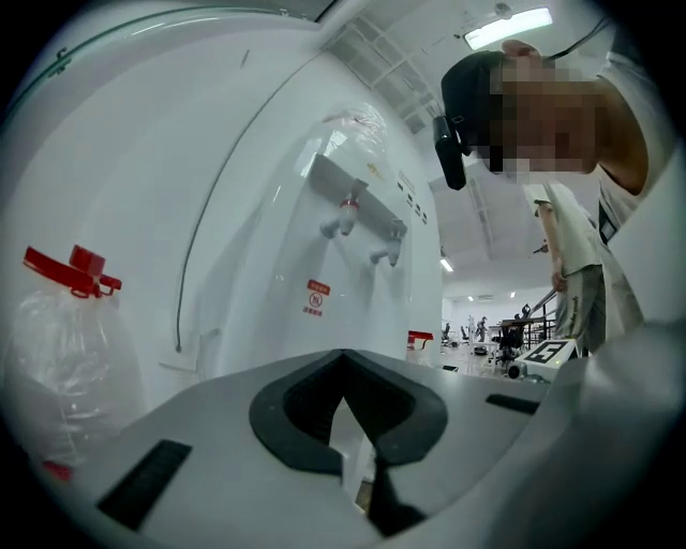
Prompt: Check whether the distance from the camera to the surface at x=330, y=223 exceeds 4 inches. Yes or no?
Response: yes

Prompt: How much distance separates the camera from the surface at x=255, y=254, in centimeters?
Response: Maybe 13.8 centimeters.

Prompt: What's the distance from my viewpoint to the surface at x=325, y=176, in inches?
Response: That's 9.0 inches.

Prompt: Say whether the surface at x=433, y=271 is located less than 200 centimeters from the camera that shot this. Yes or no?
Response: yes

